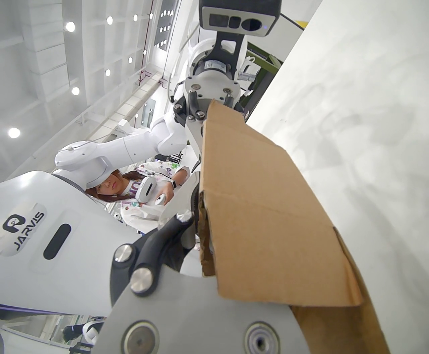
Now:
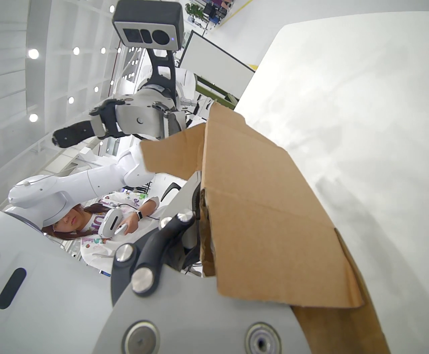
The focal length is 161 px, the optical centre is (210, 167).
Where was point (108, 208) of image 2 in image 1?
[144, 176]
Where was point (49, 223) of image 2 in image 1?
[92, 186]
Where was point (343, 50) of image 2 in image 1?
out of view
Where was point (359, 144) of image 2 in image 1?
out of view
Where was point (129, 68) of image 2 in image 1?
[161, 35]
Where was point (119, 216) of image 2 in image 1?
[153, 184]
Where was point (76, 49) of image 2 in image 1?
[110, 18]
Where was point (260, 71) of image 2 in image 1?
[314, 21]
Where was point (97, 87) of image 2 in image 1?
[131, 58]
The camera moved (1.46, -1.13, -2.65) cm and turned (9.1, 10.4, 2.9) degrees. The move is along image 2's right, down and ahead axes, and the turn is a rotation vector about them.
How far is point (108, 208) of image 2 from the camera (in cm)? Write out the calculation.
Same point in image 1: (144, 176)
Lens distortion: small
Corrected for the turn = (144, 176) rotated by (-9.1, -10.4, -2.9) degrees = (106, 209)
Disparity in x = 106 - 108 = -2 px, too small to triangulate
Depth ≈ 90.3 cm
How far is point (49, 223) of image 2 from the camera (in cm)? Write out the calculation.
Same point in image 1: (92, 186)
Lens distortion: too large to triangulate
Depth ≈ 42.5 cm
